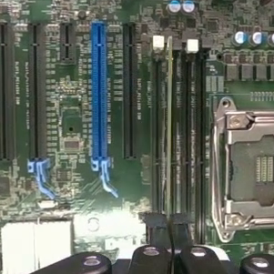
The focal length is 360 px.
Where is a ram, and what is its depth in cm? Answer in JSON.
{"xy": [170, 126], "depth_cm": 24.5}
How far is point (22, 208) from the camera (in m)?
0.242
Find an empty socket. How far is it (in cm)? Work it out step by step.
Pixel: (262, 164)
Endpoints: (262, 110), (268, 227)
Apparent size = sqrt((268 - 262)^2 + (227 - 110)^2) = 117 px
Real size: about 8.4 cm
Depth = focal length * real size / apparent size = 360 * 8.4 / 117 = 25.8 cm
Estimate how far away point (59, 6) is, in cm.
24.0
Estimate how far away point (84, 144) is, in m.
0.245
